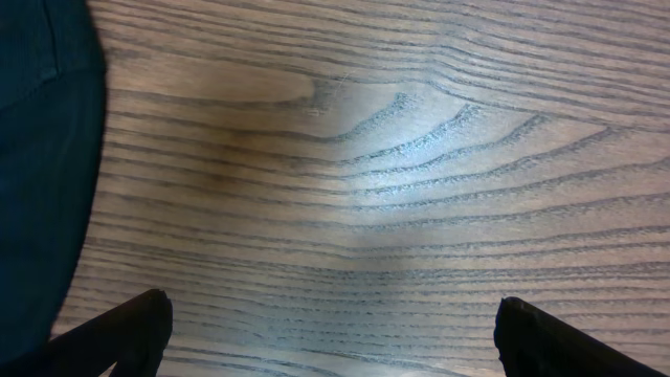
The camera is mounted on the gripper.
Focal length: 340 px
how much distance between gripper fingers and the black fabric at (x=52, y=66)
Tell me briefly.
The Euclidean distance from the gripper fingertips to the black fabric at (x=52, y=66) is 14.3 centimeters.
